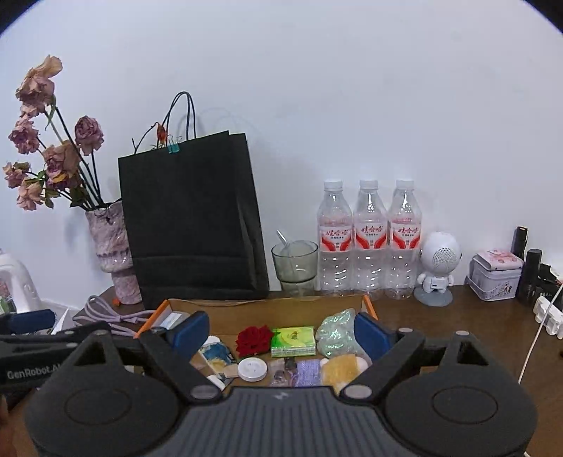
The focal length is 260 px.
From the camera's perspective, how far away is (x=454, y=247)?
1.280 feet

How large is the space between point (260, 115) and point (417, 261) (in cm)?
39.1

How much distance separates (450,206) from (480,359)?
1.508ft

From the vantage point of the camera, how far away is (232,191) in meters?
0.382

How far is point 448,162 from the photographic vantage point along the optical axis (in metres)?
0.394

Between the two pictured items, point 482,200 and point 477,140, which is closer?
point 477,140

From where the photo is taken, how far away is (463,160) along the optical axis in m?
0.384

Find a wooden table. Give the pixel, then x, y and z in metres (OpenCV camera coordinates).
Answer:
(457, 323), at (0.302, 0.121, 0.366)

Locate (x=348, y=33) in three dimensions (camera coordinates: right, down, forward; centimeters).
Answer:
(11.9, -39.7, 33.5)

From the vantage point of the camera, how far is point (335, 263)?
46.1 cm

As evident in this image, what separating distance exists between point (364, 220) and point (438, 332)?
229 mm

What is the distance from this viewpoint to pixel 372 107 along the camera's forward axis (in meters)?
0.388

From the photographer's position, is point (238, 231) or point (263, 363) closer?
point (263, 363)

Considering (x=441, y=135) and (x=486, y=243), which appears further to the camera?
(x=486, y=243)

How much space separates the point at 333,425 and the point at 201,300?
1.289 ft

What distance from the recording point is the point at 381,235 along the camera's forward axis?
0.421m

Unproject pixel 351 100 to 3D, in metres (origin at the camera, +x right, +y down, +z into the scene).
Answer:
(0.120, -0.267, 0.390)

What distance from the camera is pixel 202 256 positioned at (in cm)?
43.4
